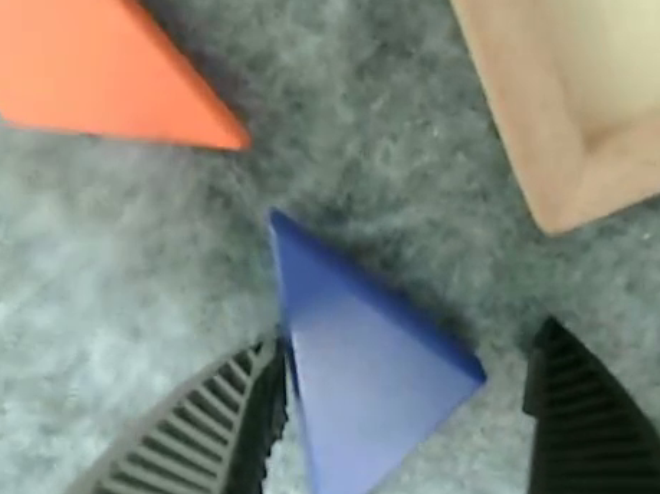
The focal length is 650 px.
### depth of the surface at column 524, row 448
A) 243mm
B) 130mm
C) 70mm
B)

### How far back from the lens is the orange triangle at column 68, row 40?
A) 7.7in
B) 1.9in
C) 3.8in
C)

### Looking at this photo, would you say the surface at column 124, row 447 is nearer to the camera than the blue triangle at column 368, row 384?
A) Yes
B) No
A)

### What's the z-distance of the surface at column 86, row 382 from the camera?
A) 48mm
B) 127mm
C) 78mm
B)

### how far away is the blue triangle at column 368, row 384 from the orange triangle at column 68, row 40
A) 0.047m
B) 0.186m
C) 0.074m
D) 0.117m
C)

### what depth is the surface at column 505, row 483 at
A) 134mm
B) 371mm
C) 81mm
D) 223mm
A)

